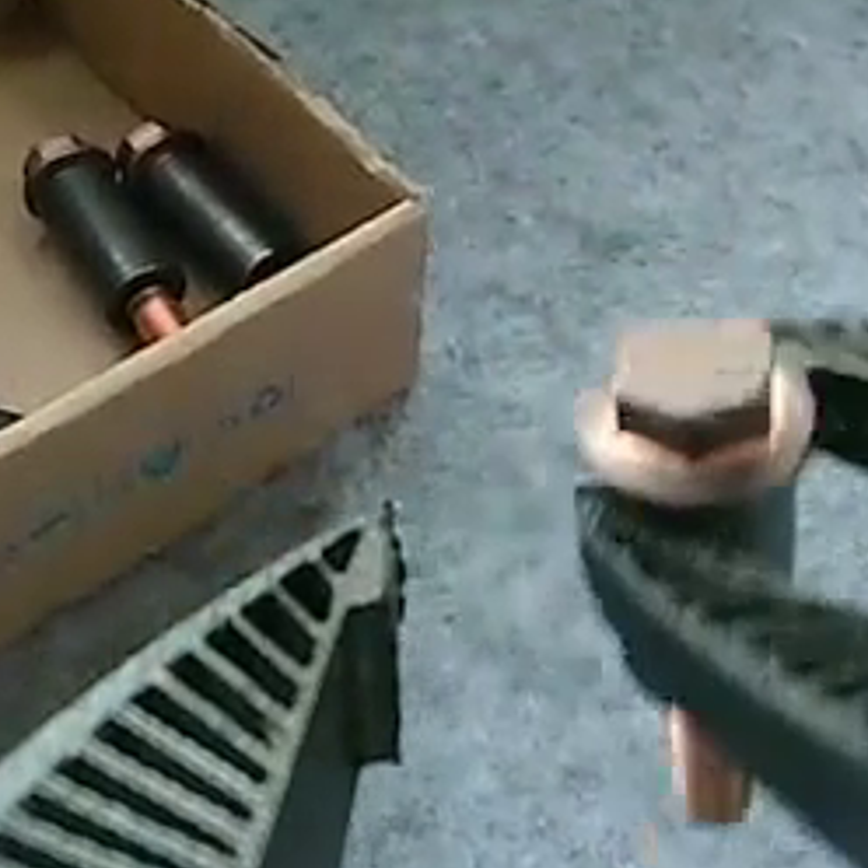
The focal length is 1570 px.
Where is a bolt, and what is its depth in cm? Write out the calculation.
Location: (687, 379)
Endpoints: (614, 390), (771, 390)
Apparent span = 771 - 614 = 157 px
Real span ≈ 1.4 cm
Distance = focal length × real span / apparent span = 1570 × 1.4 / 157 = 14.0 cm
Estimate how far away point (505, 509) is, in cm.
31.1
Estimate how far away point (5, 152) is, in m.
0.363
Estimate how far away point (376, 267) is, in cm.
29.0
